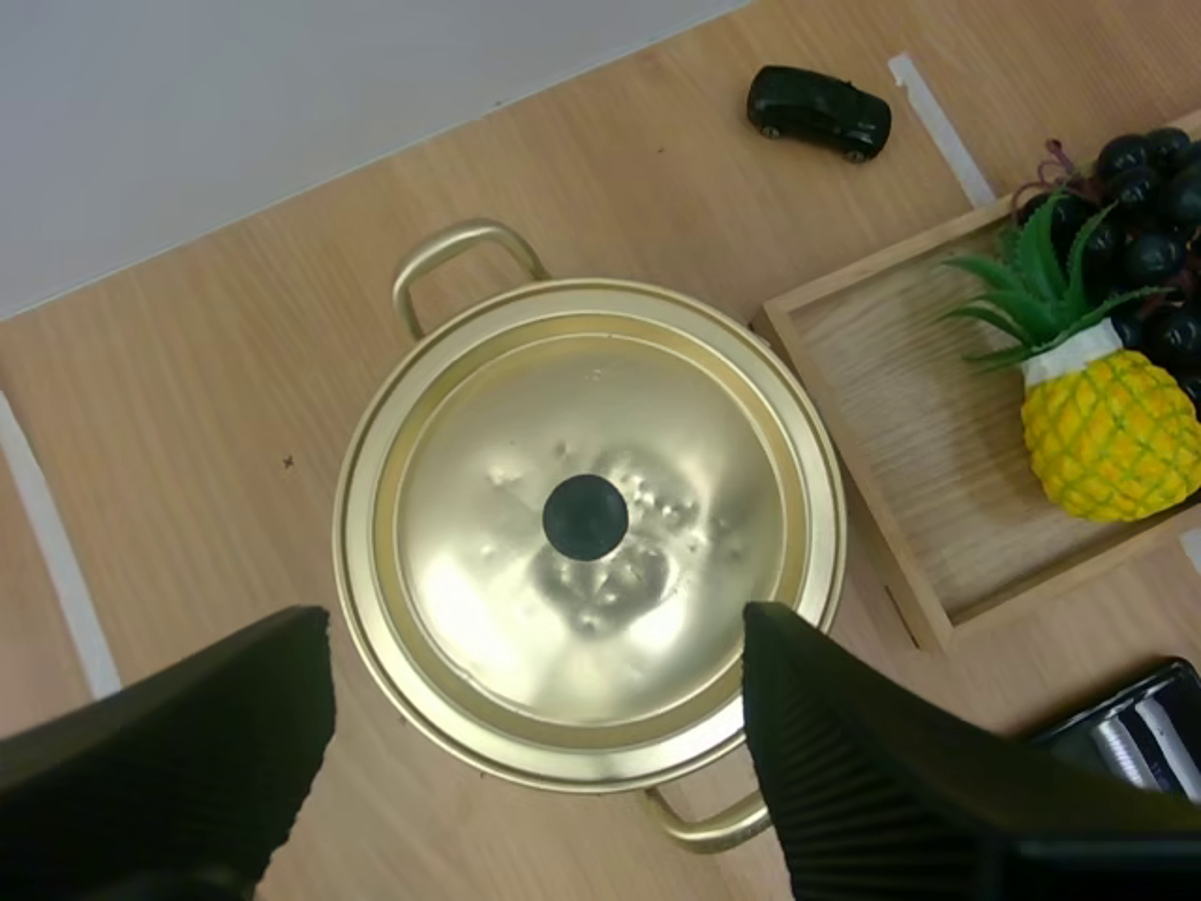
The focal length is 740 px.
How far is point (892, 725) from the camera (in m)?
0.07
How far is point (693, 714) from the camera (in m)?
0.24
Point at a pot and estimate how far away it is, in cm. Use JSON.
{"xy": [590, 549], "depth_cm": 22.3}
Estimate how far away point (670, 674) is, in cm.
24.1
